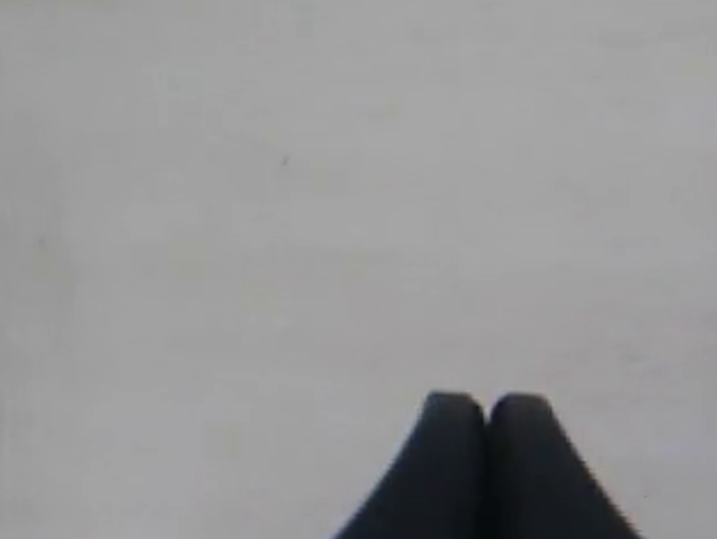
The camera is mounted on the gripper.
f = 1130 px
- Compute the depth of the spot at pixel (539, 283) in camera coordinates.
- around 439mm
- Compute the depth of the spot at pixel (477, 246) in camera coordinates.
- around 448mm
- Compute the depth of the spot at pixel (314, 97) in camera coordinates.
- around 481mm
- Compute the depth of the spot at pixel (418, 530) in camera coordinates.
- around 90mm
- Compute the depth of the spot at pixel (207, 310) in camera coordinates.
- around 439mm
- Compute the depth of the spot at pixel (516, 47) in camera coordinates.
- around 490mm
